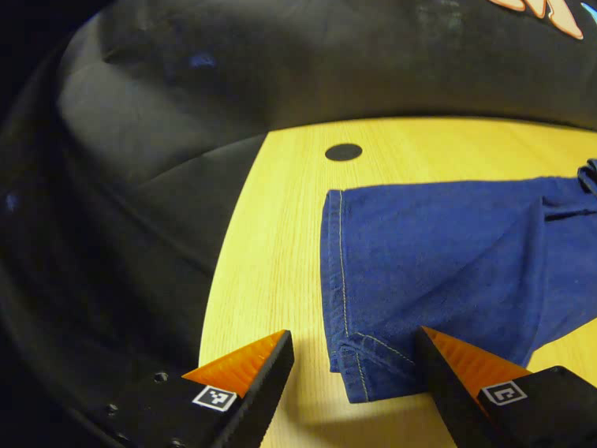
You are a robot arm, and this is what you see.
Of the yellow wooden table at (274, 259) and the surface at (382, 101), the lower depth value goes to the yellow wooden table at (274, 259).
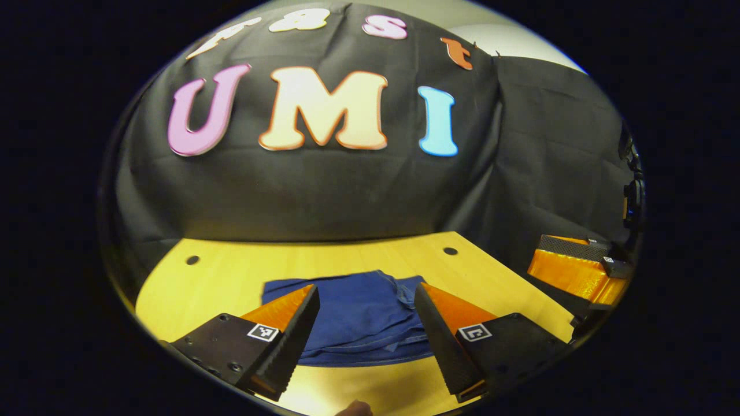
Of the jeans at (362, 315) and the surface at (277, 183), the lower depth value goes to the jeans at (362, 315).
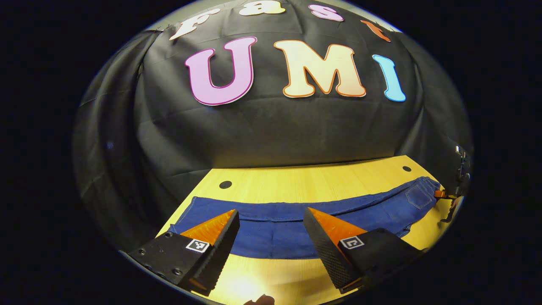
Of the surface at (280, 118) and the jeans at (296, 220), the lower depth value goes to the jeans at (296, 220).
